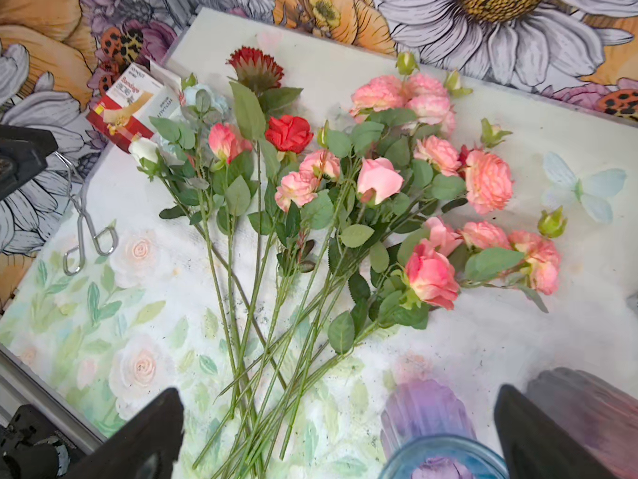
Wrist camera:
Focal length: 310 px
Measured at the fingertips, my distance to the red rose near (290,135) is 44.1 centimetres.
